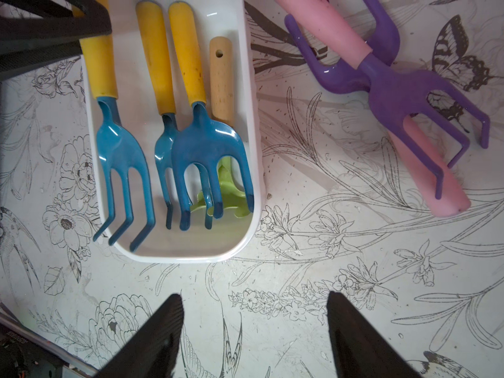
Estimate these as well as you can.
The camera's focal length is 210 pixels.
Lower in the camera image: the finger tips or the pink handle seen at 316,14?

The finger tips.

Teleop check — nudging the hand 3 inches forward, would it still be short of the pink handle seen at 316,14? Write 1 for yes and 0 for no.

1

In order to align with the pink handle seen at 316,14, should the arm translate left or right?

Right.

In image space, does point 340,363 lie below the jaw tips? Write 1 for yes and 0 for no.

1.

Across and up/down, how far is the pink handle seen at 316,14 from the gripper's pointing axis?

1.9 inches right, 5.0 inches up.

